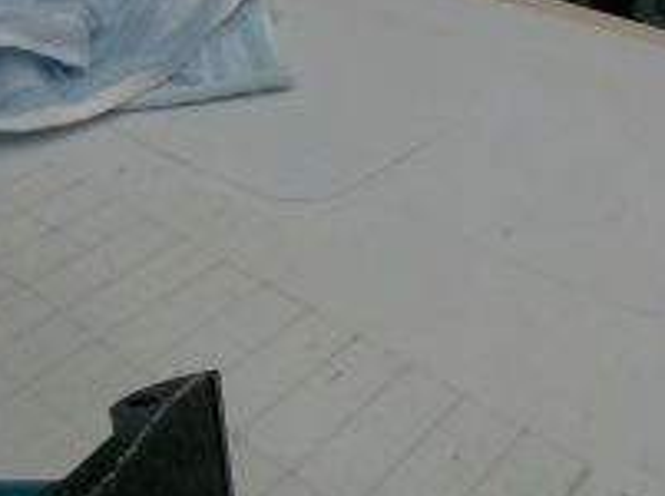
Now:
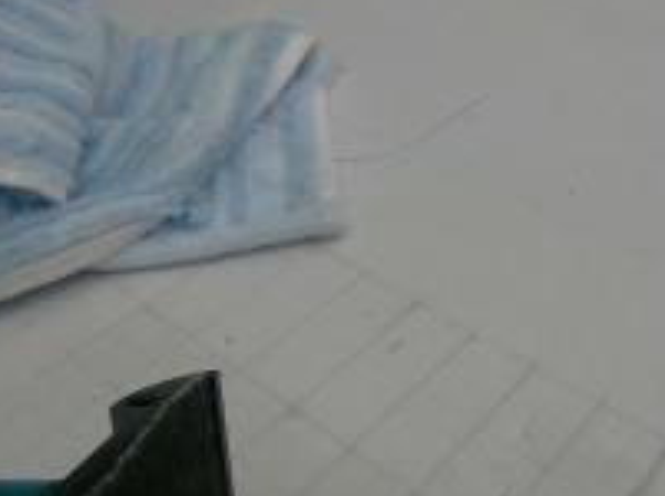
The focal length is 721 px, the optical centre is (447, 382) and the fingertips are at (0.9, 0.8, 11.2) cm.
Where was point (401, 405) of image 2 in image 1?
[338, 431]
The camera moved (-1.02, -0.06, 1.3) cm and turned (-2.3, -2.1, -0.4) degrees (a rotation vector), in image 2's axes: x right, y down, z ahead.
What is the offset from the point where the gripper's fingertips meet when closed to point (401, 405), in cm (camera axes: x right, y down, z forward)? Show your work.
Same point in image 1: (338, 431)
Lens distortion: small
Without the rotation = (338, 431) rotated by (2.3, 2.1, 0.4) degrees = (365, 401)
Disparity in x = 365 - 401 = -36 px
Pixels from centre = 365 - 447 = -82 px
Depth = (focal length * move right - pixels from centre * move ahead) / disparity = (721 * (-1.02) - (-82) * 1.3) / (-36) = (-735.42 - (-106.6)) / (-36) = -628.82 / (-36) = 17.5 cm
Right of the camera = (x - centre x) * depth / focal length = (401 - 447) * 17.5 / 721 = -1.1 cm
Down from the camera = (y - centre y) * depth / focal length = (405 - 382) * 17.5 / 721 = 0.6 cm
From the fingertips = (right, down, depth) - fingertips = (-1.1, 0.6, 17.5) - (0.9, 0.8, 11.2) = (-2.0, -0.2, 6.3) cm
Between the fingers? no
